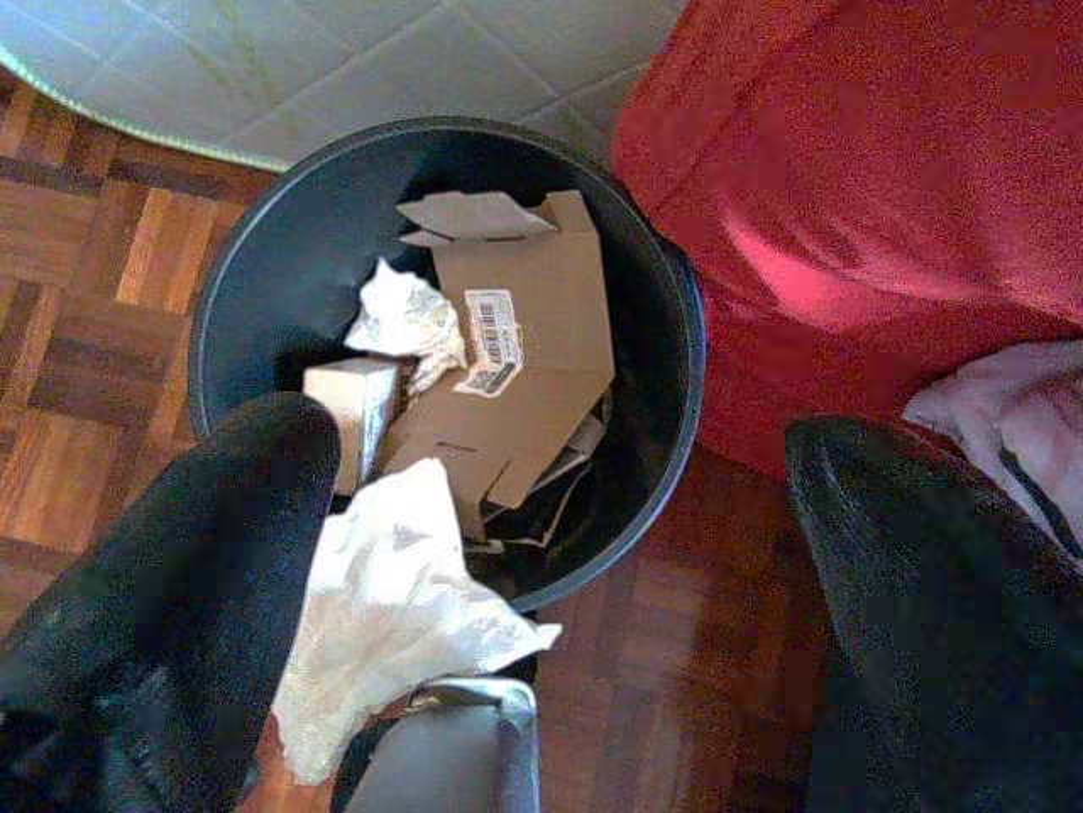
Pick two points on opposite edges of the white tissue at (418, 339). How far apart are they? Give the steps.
Physical span ≈ 8.9 cm
Endpoints: (361, 293), (454, 367)
Apparent span = √((454 - 361)² + (367 - 293)²) = 119 px
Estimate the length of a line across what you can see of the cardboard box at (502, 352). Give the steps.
Physical span ≈ 18.3 cm
Endpoints: (493, 502), (512, 198)
Apparent span = √((512 - 493)² + (502 - 198)²) = 305 px
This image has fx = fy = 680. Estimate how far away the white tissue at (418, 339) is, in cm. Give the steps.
Distance = focal length × physical span / apparent span = 680 × 8.9 / 119 = 50.9 cm
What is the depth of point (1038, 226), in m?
0.186
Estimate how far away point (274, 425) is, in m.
0.085
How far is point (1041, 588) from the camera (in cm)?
6.1
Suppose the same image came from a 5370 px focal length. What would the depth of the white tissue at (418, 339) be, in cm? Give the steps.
Distance = focal length × physical span / apparent span = 5370 × 8.9 / 119 = 401.6 cm
